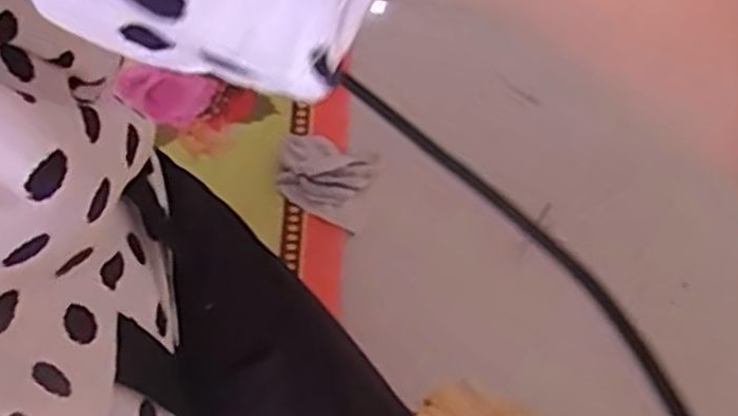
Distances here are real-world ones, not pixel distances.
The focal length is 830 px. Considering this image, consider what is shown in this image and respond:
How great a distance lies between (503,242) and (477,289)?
0.272 feet

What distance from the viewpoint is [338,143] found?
0.860 metres

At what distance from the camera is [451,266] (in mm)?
974

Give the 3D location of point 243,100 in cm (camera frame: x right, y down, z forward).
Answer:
(-13.4, -11.5, 87.2)

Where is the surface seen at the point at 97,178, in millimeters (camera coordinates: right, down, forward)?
(-92, -10, 271)

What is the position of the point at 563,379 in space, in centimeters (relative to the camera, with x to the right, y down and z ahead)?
(21.5, 19.1, 95.0)

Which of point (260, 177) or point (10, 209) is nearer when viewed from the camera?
point (10, 209)

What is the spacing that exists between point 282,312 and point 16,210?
27.1 cm

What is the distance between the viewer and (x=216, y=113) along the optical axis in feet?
2.863

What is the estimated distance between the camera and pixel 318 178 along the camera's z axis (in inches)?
32.67

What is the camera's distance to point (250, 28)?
150mm

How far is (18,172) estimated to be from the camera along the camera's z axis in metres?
0.226

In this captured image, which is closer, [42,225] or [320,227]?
[42,225]

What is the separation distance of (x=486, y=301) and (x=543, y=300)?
75mm

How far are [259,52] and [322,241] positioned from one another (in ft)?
2.224

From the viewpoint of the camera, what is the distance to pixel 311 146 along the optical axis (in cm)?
85.2

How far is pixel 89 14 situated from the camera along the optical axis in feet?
0.598

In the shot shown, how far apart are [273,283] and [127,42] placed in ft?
1.041

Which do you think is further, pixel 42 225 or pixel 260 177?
pixel 260 177

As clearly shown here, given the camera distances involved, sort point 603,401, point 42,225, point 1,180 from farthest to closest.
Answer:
point 603,401, point 42,225, point 1,180

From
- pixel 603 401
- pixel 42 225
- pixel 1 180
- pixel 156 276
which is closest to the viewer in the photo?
pixel 1 180

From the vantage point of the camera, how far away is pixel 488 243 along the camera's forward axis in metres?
0.930

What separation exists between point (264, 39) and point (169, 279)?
27.1cm
